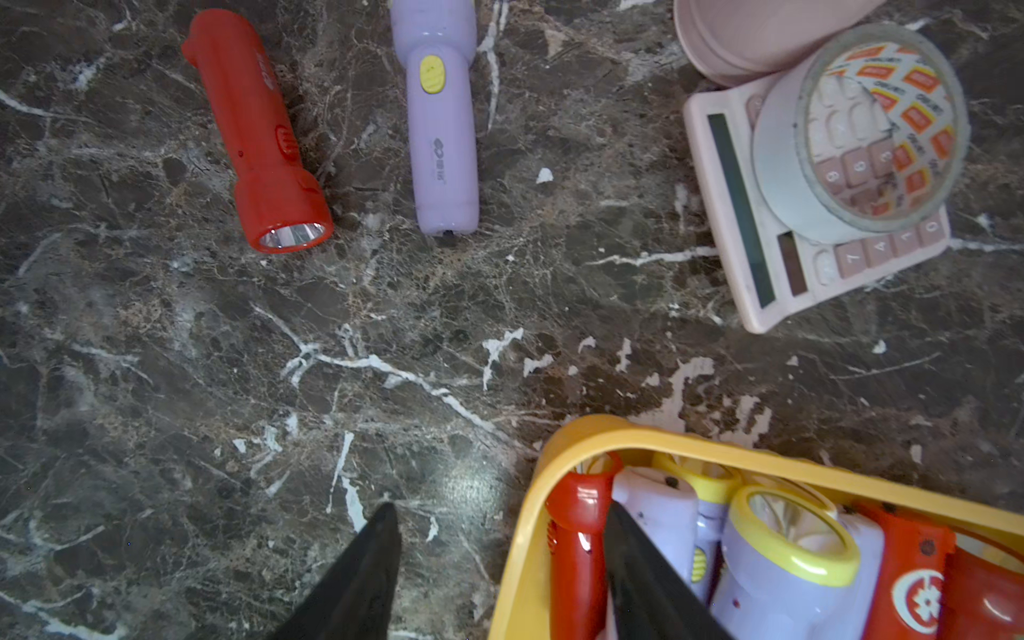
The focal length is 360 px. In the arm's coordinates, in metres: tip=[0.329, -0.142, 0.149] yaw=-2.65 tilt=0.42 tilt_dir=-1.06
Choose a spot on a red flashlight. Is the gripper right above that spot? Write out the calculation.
Red flashlight: pixel (279, 196)
Going straight down, the gripper lands at: (504, 390)
Gap right in the picture ≈ -0.119 m
Gap up in the picture ≈ 0.107 m
Picture right, in the arm's axes = (cos(yaw), sin(yaw)) = (cos(-2.65), sin(-2.65)) = (-0.882, -0.472)
Picture up, in the arm's axes = (-sin(yaw), cos(yaw)) = (0.472, -0.882)
Move = gap right × picture right + gap up × picture up = -0.119 × (-0.882, -0.472) + 0.107 × (0.472, -0.882) = (0.155, -0.038) m
Goal = tip + move = (0.329, -0.142) + (0.155, -0.038) = (0.484, -0.180) m
Distance to move = √(0.155² + (-0.038)²) = 0.160 m
Lined up (within 0.02 m)? 0.160 ≥ 0.02, so no
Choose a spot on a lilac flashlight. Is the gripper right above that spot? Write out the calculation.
Lilac flashlight: pixel (432, 28)
Going straight down, the gripper lands at: (504, 390)
Gap right in the picture ≈ -0.035 m
Gap up in the picture ≈ 0.182 m
Picture right, in the arm's axes = (cos(yaw), sin(yaw)) = (cos(-2.65), sin(-2.65)) = (-0.882, -0.472)
Picture up, in the arm's axes = (-sin(yaw), cos(yaw)) = (0.472, -0.882)
Move = gap right × picture right + gap up × picture up = -0.035 × (-0.882, -0.472) + 0.182 × (0.472, -0.882) = (0.117, -0.144) m
Goal = tip + move = (0.329, -0.142) + (0.117, -0.144) = (0.446, -0.286) m
Distance to move = √(0.117² + (-0.144)²) = 0.186 m
Lined up (within 0.02 m)? 0.186 ≥ 0.02, so no
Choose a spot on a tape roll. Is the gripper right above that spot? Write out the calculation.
Tape roll: pixel (890, 70)
Going straight down, the gripper lands at: (504, 390)
Gap right in the picture ≈ 0.196 m
Gap up in the picture ≈ 0.162 m
Picture right, in the arm's axes = (cos(yaw), sin(yaw)) = (cos(-2.65), sin(-2.65)) = (-0.882, -0.472)
Picture up, in the arm's axes = (-sin(yaw), cos(yaw)) = (0.472, -0.882)
Move = gap right × picture right + gap up × picture up = 0.196 × (-0.882, -0.472) + 0.162 × (0.472, -0.882) = (-0.096, -0.235) m
Goal = tip + move = (0.329, -0.142) + (-0.096, -0.235) = (0.233, -0.377) m
Distance to move = √((-0.096)² + (-0.235)²) = 0.254 m
Lined up (within 0.02 m)? 0.254 ≥ 0.02, so no
